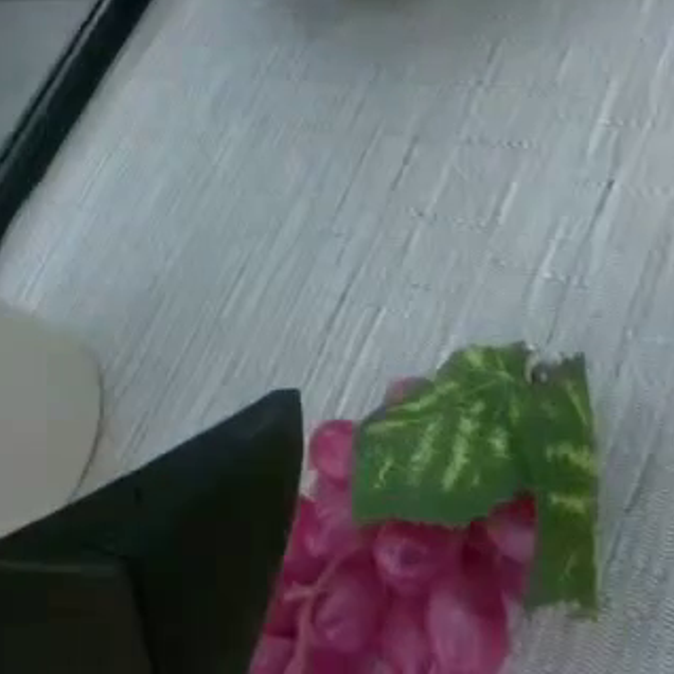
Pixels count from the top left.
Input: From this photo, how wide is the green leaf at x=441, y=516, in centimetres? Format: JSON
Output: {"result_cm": 3.6}
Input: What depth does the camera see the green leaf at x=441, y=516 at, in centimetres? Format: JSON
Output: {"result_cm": 14.5}
